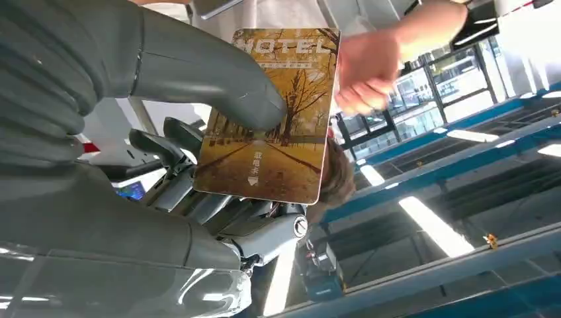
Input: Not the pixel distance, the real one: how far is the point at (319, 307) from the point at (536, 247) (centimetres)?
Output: Around 164.8 centimetres.
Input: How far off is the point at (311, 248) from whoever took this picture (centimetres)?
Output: Around 226.4 centimetres.
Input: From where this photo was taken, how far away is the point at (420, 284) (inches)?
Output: Around 87.1 inches.
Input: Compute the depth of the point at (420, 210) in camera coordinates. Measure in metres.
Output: Around 3.099 metres.
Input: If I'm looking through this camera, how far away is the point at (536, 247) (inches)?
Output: Around 78.9 inches.
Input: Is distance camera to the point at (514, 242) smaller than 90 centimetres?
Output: No.
